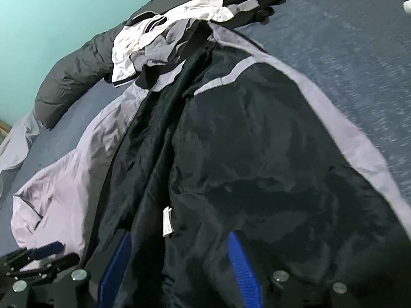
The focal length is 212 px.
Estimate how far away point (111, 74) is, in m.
0.759
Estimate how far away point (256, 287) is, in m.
0.071
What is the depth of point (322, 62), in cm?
23.4
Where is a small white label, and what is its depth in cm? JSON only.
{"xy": [167, 221], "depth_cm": 21.6}
